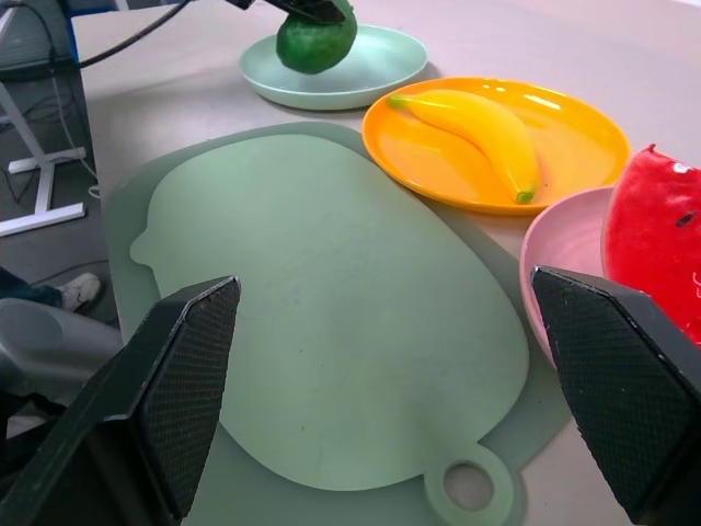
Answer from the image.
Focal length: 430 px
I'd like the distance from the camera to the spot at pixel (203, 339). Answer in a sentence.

The z-distance from the camera to the spot at pixel (203, 339) is 3 inches.

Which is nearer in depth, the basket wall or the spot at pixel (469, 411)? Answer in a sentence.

I'd need a view that shows the basket wall, and this one doesn't.

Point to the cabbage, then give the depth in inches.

I don't see any cabbage in this image.

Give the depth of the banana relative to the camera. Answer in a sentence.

The range from the camera to the banana is 13 inches.

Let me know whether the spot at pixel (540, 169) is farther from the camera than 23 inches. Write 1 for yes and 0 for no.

0

